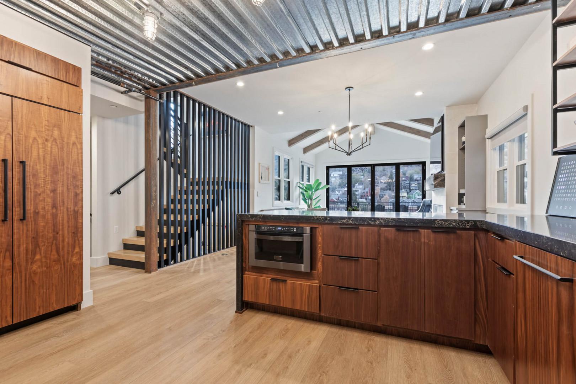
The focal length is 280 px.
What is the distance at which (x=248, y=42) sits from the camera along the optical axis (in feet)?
9.10

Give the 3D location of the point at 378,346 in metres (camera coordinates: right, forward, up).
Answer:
(0.59, 1.83, -1.02)

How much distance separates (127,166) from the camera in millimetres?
4457

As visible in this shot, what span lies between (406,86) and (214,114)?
3.04 metres

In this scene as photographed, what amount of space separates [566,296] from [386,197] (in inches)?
334

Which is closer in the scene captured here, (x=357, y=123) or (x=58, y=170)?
(x=58, y=170)

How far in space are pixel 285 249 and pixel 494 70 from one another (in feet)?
10.4

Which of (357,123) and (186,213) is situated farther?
(357,123)

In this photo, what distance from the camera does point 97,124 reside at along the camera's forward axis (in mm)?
4031

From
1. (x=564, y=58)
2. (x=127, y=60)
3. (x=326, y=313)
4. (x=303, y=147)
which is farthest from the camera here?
(x=303, y=147)

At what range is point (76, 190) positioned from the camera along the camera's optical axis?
7.88ft

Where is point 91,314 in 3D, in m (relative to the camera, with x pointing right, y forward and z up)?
(-1.64, 2.34, -1.03)

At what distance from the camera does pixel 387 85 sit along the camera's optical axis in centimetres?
361

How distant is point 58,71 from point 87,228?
1.34 meters

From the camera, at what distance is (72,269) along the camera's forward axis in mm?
2352

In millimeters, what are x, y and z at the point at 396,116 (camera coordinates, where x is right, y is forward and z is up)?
(1959, 5055, 1367)

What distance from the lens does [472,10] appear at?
2275 mm

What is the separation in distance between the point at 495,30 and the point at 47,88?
373cm

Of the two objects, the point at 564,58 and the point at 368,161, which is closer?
the point at 564,58

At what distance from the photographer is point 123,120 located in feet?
14.4

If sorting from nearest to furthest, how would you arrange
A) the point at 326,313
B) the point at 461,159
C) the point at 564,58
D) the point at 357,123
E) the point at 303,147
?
the point at 564,58 → the point at 326,313 → the point at 461,159 → the point at 357,123 → the point at 303,147

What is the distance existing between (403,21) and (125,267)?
4.39 meters

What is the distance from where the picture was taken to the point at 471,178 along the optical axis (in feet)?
11.3
